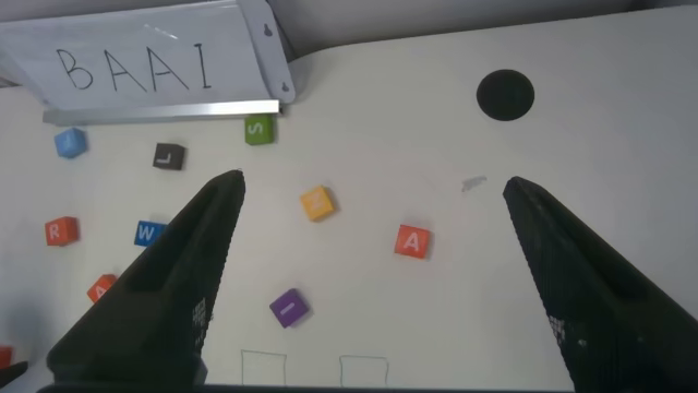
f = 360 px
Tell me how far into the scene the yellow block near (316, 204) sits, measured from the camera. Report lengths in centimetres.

38

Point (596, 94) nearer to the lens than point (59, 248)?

yes

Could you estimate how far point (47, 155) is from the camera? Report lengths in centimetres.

48

